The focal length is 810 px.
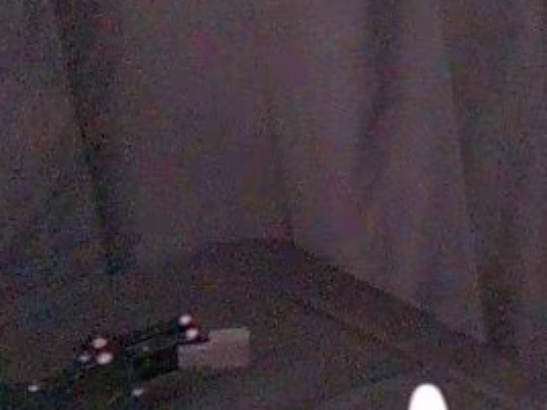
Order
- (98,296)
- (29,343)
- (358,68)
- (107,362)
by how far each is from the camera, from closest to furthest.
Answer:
(107,362)
(29,343)
(98,296)
(358,68)

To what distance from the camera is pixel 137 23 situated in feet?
2.534

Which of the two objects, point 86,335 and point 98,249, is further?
point 98,249

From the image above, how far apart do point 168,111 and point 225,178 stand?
0.095m

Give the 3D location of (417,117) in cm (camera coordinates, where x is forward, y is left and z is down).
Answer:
(85.3, -15.6, -9.5)

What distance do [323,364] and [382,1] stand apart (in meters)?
0.391

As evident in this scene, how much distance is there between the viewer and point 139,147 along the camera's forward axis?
815 mm

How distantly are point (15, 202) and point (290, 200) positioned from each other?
277 mm

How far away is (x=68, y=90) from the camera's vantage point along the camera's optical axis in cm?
76.3

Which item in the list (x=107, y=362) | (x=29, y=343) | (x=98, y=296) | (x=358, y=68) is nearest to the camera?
(x=107, y=362)

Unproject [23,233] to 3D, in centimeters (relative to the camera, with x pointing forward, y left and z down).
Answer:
(78.6, 23.1, 2.5)

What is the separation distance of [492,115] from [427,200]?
0.393 feet

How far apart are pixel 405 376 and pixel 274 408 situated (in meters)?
0.095

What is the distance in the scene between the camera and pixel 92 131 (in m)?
0.791

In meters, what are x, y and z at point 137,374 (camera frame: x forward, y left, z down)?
(0.388, 0.062, 0.078)

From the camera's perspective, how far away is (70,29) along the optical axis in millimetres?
750

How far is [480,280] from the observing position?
907mm

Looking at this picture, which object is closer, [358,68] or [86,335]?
[86,335]

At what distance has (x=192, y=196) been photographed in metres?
0.849

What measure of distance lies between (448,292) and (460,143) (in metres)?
0.176

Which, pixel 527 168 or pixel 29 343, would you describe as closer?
pixel 29 343

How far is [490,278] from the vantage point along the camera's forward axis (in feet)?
2.953

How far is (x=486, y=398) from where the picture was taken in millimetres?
532
